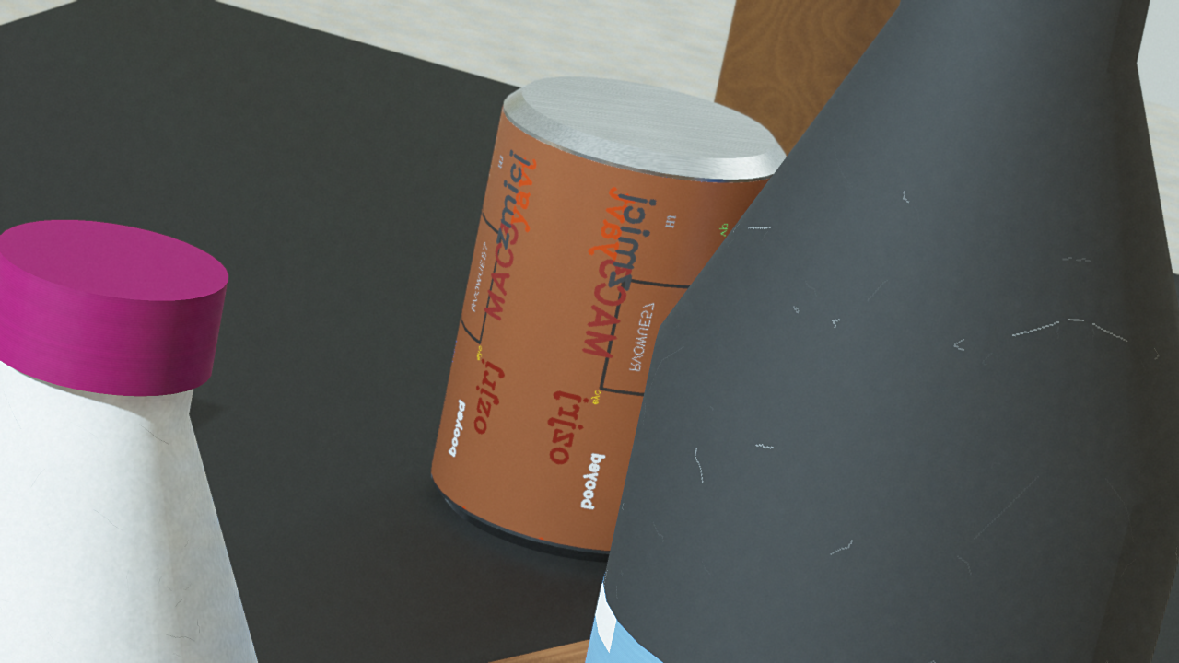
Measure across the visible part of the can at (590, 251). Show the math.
Actual size ≈ 12.4 cm
Endpoints: (471, 523), (662, 89)
Size in pixels = sqrt((662 - 471)^2 + (523 - 89)^2) = 474 px
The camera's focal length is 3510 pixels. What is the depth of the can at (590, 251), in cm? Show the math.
Depth = focal length * actual size / size in pixels = 3510 * 12.4 / 474 = 91.8 cm
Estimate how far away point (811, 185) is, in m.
0.457
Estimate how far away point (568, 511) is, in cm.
89.1
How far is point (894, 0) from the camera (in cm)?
317.1
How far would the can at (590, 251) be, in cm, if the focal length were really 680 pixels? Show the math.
Depth = focal length * actual size / size in pixels = 680 * 12.4 / 474 = 17.8 cm
